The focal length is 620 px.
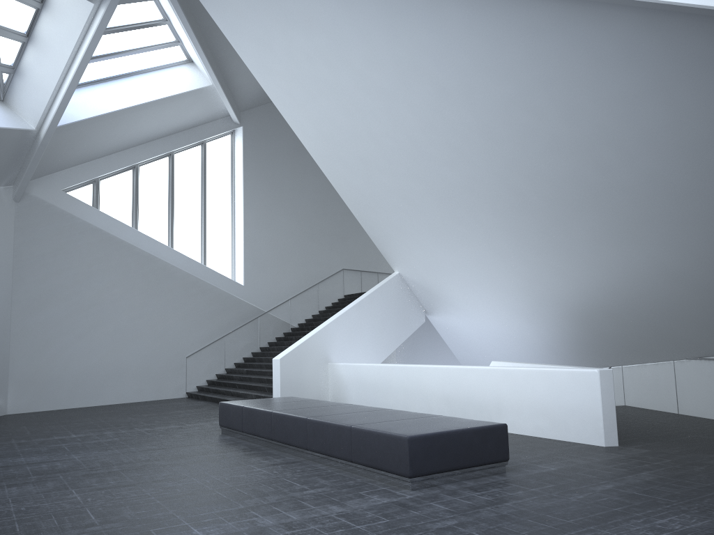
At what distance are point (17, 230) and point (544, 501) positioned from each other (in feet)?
50.7

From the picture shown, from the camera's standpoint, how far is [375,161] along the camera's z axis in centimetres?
1405

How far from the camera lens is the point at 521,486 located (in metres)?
6.59

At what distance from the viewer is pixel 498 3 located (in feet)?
26.3

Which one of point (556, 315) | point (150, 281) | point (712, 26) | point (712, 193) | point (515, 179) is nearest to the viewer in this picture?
point (712, 26)

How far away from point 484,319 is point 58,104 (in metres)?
12.2

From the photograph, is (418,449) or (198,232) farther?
(198,232)

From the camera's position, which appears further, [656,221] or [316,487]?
[656,221]

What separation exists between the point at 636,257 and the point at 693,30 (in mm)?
4682

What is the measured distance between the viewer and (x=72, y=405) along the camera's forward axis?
17.1 metres

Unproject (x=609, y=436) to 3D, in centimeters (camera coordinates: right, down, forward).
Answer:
(361, 242, 884)

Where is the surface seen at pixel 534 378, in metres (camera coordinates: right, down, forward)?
(2.86, 1.79, 9.96)

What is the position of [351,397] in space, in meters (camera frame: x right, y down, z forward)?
(-0.12, 3.08, 14.66)

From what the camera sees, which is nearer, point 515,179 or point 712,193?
point 712,193

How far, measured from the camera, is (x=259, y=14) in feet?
40.1

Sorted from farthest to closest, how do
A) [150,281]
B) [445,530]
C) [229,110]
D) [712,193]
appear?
1. [229,110]
2. [150,281]
3. [712,193]
4. [445,530]

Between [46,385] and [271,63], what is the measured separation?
34.4ft

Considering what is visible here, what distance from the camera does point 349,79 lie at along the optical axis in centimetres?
1190

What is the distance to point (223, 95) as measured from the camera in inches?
781

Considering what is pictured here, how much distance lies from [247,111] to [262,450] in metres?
16.2

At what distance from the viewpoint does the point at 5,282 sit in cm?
1598

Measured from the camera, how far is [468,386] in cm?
1127

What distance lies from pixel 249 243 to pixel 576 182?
14461mm
